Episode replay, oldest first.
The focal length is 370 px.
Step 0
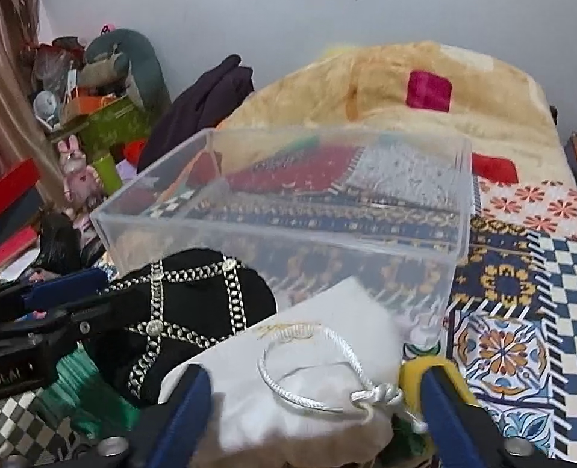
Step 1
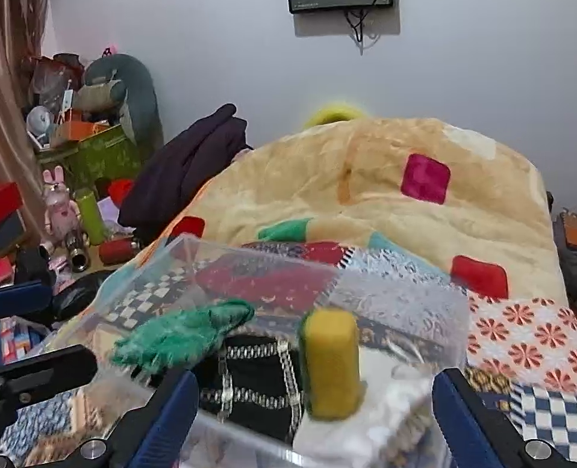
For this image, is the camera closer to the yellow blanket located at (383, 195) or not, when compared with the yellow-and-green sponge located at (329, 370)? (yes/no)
no
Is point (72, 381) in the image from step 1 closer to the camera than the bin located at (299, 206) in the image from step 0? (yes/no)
yes
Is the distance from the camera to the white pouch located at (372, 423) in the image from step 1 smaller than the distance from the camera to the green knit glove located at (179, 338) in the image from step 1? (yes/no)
yes
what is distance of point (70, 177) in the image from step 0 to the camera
1072 millimeters
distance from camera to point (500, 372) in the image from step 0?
176 millimeters
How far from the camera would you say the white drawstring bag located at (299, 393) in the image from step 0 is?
110 millimeters
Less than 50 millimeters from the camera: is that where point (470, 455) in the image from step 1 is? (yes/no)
no
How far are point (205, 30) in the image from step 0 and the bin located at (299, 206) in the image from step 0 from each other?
1551 millimeters
